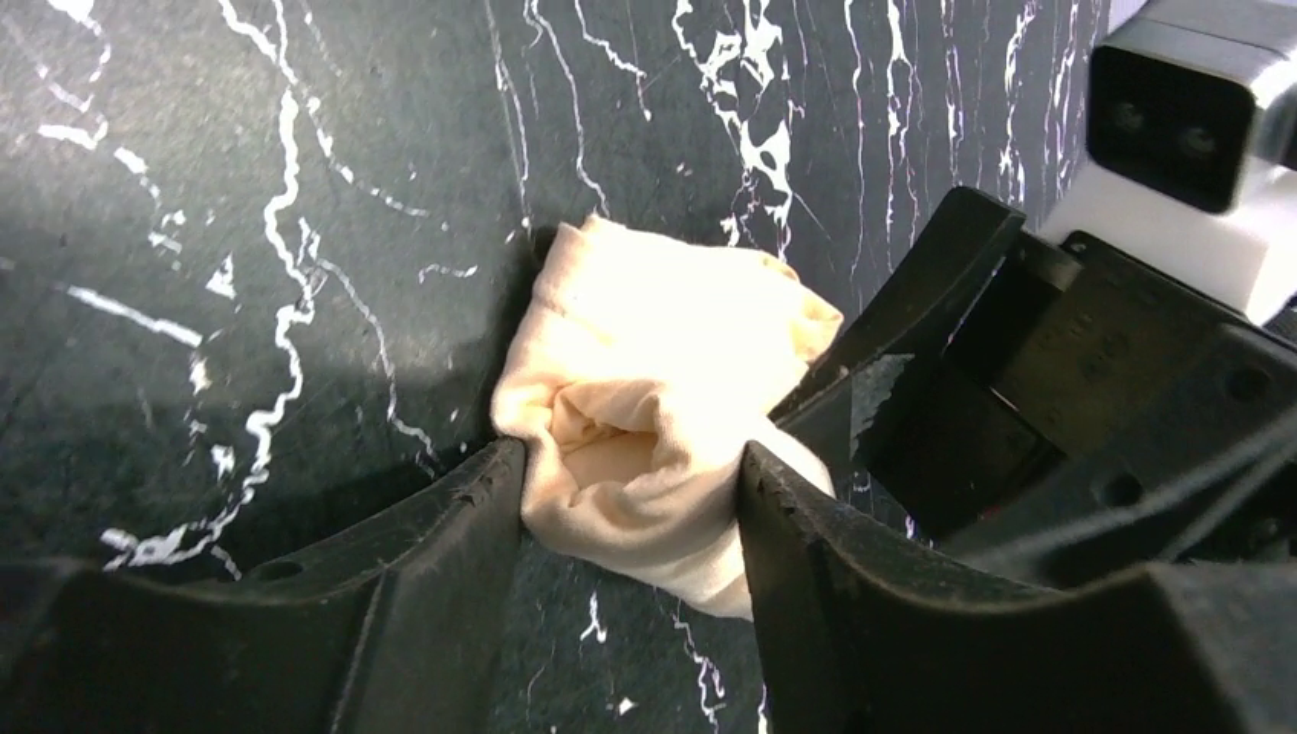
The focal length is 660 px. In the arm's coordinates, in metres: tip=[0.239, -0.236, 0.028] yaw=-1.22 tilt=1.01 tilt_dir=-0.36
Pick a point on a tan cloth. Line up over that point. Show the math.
Tan cloth: pixel (673, 332)
Spot straight below the gripper: (625, 451)
Offset right in the image ~ 0.018 m
Offset up in the image ~ 0.025 m
Image right, in the arm's axes = (cos(yaw), sin(yaw)) = (cos(-1.22), sin(-1.22)) = (0.344, -0.939)
Image up, in the arm's axes = (-sin(yaw), cos(yaw)) = (0.939, 0.344)
Move = offset right * image right + offset up * image up = 0.018 * (0.344, -0.939) + 0.025 * (0.939, 0.344) = (0.030, -0.008) m
Target = tip + move = (0.239, -0.236) + (0.030, -0.008) = (0.269, -0.244) m
Length of the move = sqrt(0.030**2 + (-0.008)**2) = 0.031 m
Lined up before moving (within 0.02 m)? 0.031 >= 0.02, so no
